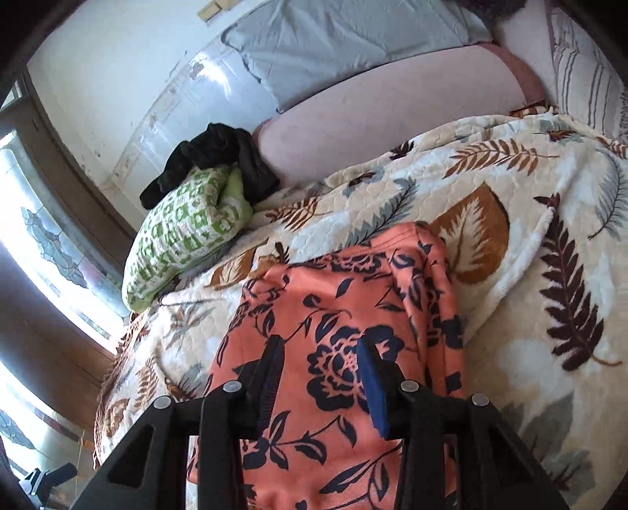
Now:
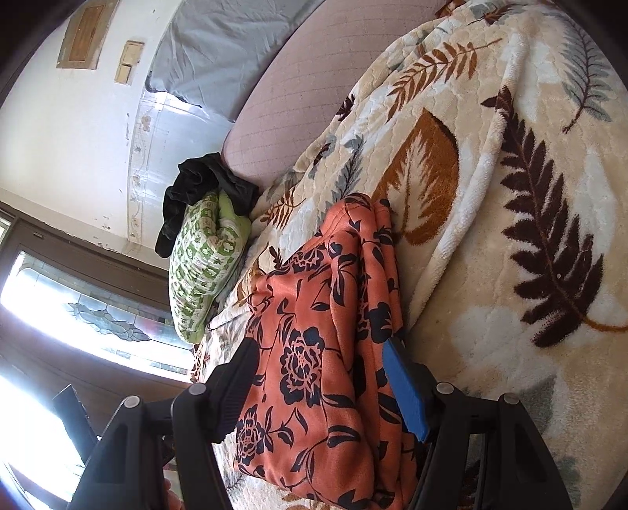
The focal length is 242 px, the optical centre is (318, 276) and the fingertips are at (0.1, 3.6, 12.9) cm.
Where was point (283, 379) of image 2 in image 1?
[315, 380]
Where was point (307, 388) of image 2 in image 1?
[360, 395]
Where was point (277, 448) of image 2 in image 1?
[296, 464]
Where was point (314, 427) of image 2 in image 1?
[373, 437]
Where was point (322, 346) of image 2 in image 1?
[398, 346]
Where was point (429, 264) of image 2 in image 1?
[486, 298]
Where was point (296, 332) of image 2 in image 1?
[350, 329]
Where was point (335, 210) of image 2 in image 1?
[401, 228]
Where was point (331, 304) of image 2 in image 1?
[407, 307]
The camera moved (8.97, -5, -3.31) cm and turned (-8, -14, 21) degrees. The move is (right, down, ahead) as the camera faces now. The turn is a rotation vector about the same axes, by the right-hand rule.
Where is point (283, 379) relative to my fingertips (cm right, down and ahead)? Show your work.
Match in image 1: (315, 380)
Lens distortion: small
Corrected for the turn = (315, 380) rotated by (8, 14, -21) degrees = (404, 330)
Disparity in x = 404 − 283 = 121 px
Pixels from centre = 404 − 318 = 86 px
Depth = (focal length × move right − pixels from centre × move ahead) ÷ disparity = (242 × 8.97 − 86 × (-3.31)) ÷ 121 = (2170.74 − (-284.66)) ÷ 121 = 2455.4 ÷ 121 = 20.3 cm
Right of the camera ≈ -3.1 cm
Down from the camera ≈ 9.3 cm
From the fingertips = (right, down, depth) − fingertips = (-3.1, 9.3, 20.3) − (0.1, 3.6, 12.9) = (-3.2, 5.7, 7.4) cm
Between the fingers? no
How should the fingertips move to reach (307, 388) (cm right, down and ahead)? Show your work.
Match in image 1: (360, 395)
Lens distortion: noticeable, but triangulation still works here
Corrected for the turn = (360, 395) rotated by (8, 14, -21) degrees = (457, 331)
Disparity in x = 457 − 307 = 150 px
Pixels from centre = 457 − 318 = 139 px
Depth = (focal length × move right − pixels from centre × move ahead) ÷ disparity = (242 × 8.97 − 139 × (-3.31)) ÷ 150 = (2170.74 − (-460.09)) ÷ 150 = 2630.83 ÷ 150 = 17.5 cm
Right of the camera ≈ -0.8 cm
Down from the camera ≈ 8.8 cm
From the fingertips = (right, down, depth) − fingertips = (-0.8, 8.8, 17.5) − (0.1, 3.6, 12.9) = (-0.9, 5.2, 4.6) cm
Between the fingers? no
